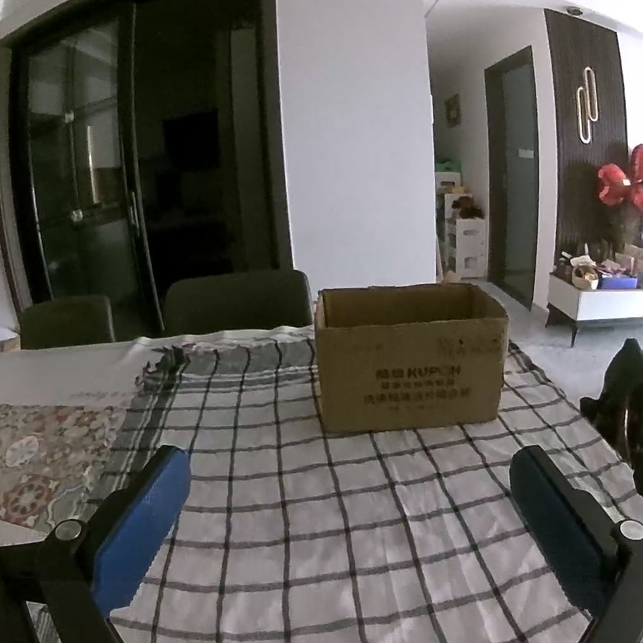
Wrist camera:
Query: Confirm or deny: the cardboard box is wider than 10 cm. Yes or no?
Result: Yes.
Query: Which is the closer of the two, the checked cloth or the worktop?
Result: checked cloth
